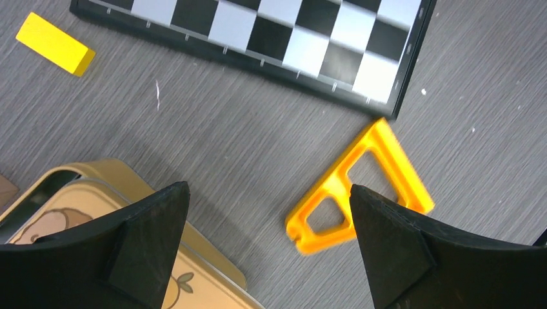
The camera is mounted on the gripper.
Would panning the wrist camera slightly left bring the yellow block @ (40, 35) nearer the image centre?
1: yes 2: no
1
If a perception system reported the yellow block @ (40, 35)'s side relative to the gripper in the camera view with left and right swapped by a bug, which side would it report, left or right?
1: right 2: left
1
